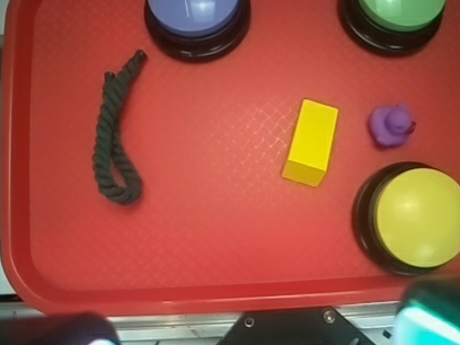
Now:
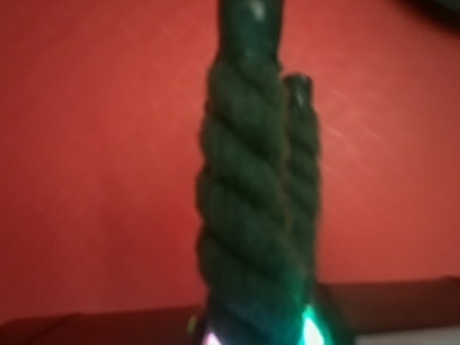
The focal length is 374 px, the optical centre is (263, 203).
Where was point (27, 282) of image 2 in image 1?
[42, 171]
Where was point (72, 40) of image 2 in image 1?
[58, 88]
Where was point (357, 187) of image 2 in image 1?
[158, 128]
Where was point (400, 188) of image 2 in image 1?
[176, 127]
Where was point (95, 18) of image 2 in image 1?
[65, 80]
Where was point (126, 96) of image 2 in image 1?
[75, 104]
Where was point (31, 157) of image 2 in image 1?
[45, 127]
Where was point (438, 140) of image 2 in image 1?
[189, 107]
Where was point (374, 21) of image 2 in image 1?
[160, 68]
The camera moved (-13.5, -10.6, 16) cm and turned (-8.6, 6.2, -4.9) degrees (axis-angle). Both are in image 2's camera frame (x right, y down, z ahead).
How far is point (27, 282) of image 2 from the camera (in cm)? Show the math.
In image 1: (42, 171)
Lens distortion: too large to triangulate
Depth ≈ 10.2 cm
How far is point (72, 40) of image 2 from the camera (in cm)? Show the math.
In image 1: (58, 88)
Lens distortion: too large to triangulate
Depth ≈ 9.7 cm
